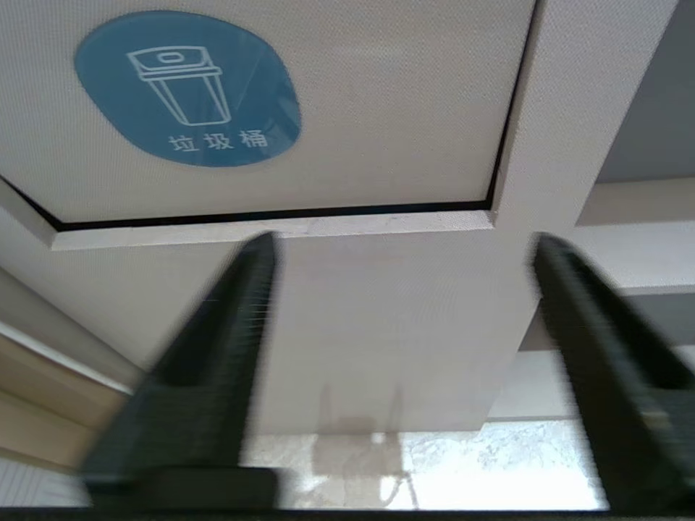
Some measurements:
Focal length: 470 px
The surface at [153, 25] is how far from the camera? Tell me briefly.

The estimated depth of the surface at [153, 25] from the camera is 0.188 meters.

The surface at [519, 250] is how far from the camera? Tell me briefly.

The estimated depth of the surface at [519, 250] from the camera is 0.307 meters.

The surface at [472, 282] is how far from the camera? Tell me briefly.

The estimated depth of the surface at [472, 282] from the camera is 0.339 meters.

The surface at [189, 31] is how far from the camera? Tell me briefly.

The estimated depth of the surface at [189, 31] from the camera is 0.190 meters.

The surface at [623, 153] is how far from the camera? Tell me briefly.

The estimated depth of the surface at [623, 153] from the camera is 0.392 meters.

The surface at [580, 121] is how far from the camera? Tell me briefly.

The estimated depth of the surface at [580, 121] from the camera is 0.222 meters.

